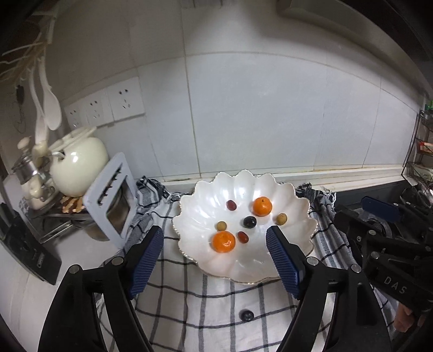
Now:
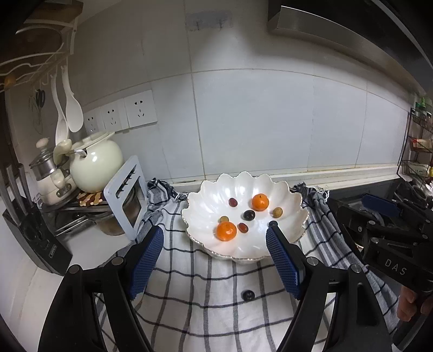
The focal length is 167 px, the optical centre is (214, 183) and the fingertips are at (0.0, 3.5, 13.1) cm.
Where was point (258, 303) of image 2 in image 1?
[257, 323]
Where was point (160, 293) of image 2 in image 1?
[151, 309]
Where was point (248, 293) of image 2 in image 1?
[246, 313]
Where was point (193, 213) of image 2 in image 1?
[186, 219]
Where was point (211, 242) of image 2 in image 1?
[206, 255]
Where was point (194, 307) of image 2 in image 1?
[189, 327]
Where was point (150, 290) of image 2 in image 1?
[141, 307]
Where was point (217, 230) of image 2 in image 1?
[213, 241]
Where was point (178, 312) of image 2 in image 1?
[171, 331]
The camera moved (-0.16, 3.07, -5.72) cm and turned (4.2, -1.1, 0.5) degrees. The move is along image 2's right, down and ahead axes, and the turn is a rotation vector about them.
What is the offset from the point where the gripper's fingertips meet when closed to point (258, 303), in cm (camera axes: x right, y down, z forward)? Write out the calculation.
Same point in image 1: (257, 323)
Lens distortion: too large to triangulate
Depth ≈ 23.5 cm
Right of the camera ≈ 7.8 cm
Down from the camera ≈ 21.4 cm
From the fingertips = (right, down, depth) - fingertips = (7.8, 21.4, 23.5) - (0.0, 3.5, 13.1) = (7.8, 17.9, 10.4) cm
Between the fingers? no
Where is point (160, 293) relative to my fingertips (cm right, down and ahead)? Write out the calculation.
Same point in image 1: (151, 309)
Lens distortion: too large to triangulate
Depth ≈ 26.3 cm
Right of the camera ≈ -10.6 cm
Down from the camera ≈ 21.4 cm
From the fingertips = (right, down, depth) - fingertips = (-10.6, 21.4, 26.3) - (0.0, 3.5, 13.1) = (-10.6, 17.9, 13.2) cm
Between the fingers? no
